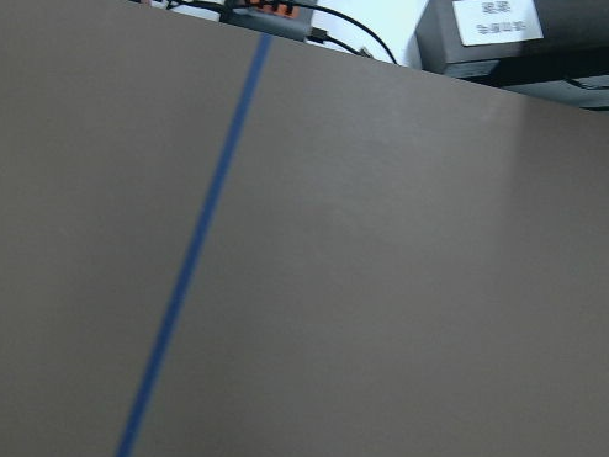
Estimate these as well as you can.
At what distance from the camera does pixel [186, 349] appear, in inches?
Answer:
16.1 inches.
In this picture, how far from the camera is pixel [455, 299], in inches?
Answer:
16.9 inches.
Tell me how far it is between pixel [186, 349] and pixel [347, 138]. Measure in inches.
Answer:
8.1 inches.
How much is the distance from pixel [374, 329] to pixel [388, 410], in inches?
Answer:
2.3 inches.
Measure how far pixel [353, 255] and pixel [93, 359] are from each other. Measure in inches.
Answer:
7.9 inches.
What's the camera's distance to pixel [388, 410], in inches?
Answer:
16.0 inches.
